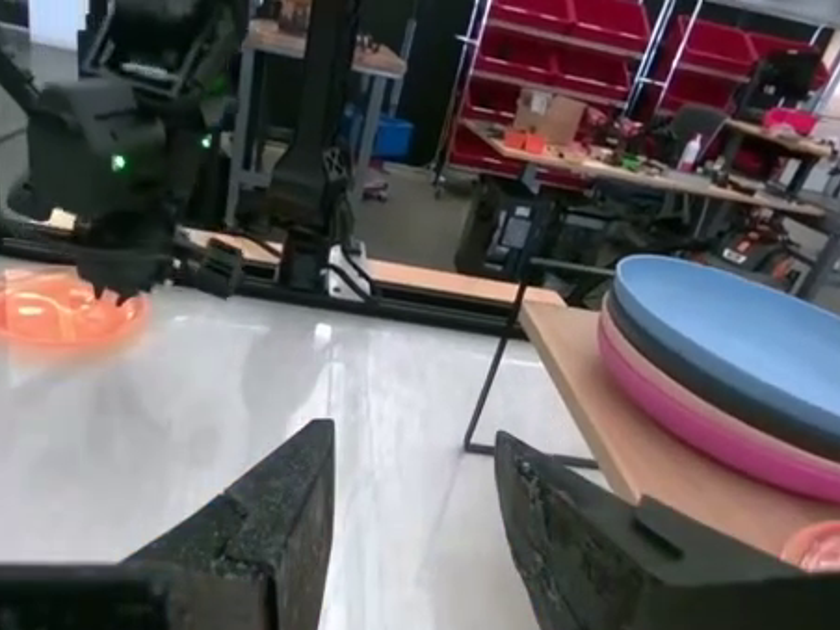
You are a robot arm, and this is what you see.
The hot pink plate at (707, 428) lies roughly 24.3 centimeters from the fingertips.
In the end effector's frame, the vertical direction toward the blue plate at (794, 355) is down.
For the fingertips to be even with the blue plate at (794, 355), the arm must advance 22.5 centimeters.
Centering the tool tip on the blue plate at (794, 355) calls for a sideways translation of 24.9 centimeters to the right.
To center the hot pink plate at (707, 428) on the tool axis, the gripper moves 16.3 centimeters to the right and 8.7 centimeters down.
